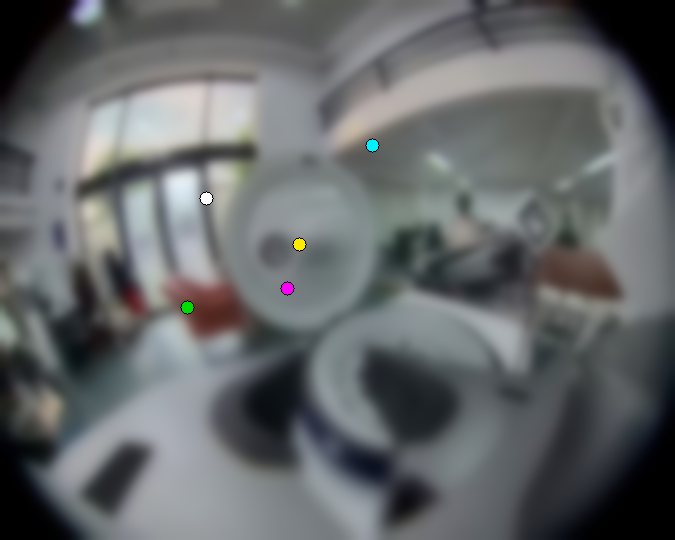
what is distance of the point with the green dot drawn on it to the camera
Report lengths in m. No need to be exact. 1.0
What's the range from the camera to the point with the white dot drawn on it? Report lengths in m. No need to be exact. 2.0
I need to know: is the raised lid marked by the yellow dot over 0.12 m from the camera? Yes
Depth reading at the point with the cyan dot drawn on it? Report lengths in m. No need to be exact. 2.4
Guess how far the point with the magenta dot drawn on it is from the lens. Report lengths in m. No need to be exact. 0.2
